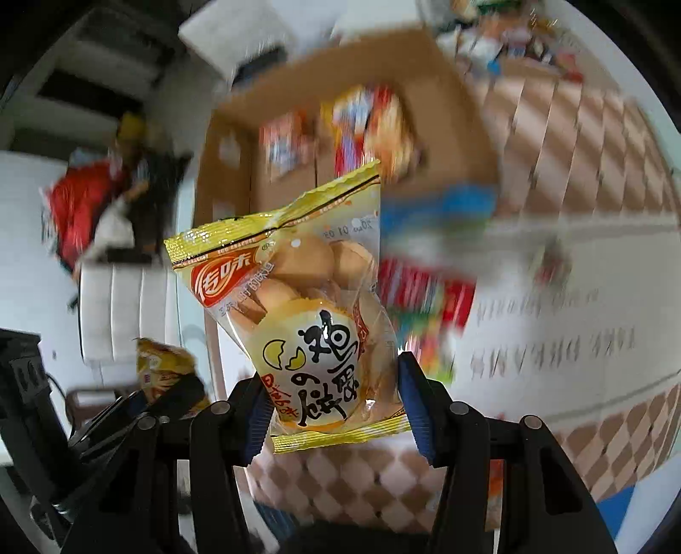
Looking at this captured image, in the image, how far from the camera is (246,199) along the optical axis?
0.44 meters

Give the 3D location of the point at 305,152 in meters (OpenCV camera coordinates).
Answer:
(-0.060, -0.228, 0.389)

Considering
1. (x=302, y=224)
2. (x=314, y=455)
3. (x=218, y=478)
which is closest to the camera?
(x=218, y=478)

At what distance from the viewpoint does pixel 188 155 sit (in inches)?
68.64

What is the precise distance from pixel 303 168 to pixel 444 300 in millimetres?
304

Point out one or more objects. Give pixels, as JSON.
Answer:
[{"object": "clear egg-cookie pouch", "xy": [298, 307]}]

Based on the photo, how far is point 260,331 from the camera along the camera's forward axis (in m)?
0.09

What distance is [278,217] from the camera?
9.6 cm

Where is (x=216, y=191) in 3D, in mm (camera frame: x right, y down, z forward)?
(-208, -163, 378)

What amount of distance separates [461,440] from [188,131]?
2.81 metres

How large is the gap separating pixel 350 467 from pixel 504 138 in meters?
0.58

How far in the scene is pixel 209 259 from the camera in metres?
0.09

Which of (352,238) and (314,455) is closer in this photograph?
(352,238)

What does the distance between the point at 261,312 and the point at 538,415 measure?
0.39m

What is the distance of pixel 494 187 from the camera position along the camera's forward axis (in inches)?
11.52

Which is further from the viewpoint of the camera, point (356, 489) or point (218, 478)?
point (356, 489)

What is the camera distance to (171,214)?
5.819ft

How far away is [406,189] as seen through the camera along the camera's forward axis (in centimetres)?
34.1
